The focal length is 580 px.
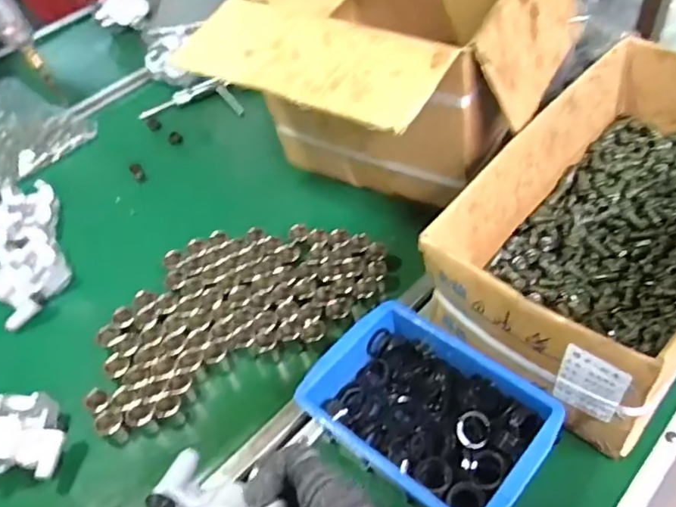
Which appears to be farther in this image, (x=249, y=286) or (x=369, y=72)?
(x=249, y=286)

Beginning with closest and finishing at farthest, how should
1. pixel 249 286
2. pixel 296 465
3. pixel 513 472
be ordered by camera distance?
pixel 296 465, pixel 513 472, pixel 249 286

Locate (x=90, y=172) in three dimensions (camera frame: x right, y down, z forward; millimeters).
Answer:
(-324, -104, 831)

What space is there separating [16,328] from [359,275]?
37.3cm

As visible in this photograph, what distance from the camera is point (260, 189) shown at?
0.804 metres

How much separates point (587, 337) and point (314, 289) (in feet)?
1.026

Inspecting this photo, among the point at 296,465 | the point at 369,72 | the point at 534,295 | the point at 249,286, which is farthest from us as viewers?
the point at 249,286

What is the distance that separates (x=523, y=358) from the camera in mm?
465

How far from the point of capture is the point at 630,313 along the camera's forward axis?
1.698ft

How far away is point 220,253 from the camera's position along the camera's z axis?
2.255 ft

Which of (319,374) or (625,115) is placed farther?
(625,115)

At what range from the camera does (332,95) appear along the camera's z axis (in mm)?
511

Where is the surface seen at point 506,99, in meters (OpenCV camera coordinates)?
(0.162, -0.146, 0.549)

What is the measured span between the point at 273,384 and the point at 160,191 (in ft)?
1.101

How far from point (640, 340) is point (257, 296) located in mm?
390

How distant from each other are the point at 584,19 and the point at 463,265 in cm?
37.2

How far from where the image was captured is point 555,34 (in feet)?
2.020

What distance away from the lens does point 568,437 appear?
49.1 centimetres

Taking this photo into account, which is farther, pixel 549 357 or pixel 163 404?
pixel 163 404

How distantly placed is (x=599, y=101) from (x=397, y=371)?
0.387 meters

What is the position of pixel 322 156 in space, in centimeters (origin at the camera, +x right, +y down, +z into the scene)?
(-1.6, -12.0, 74.7)

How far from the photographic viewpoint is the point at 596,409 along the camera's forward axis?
0.437m

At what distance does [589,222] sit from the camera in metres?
0.606
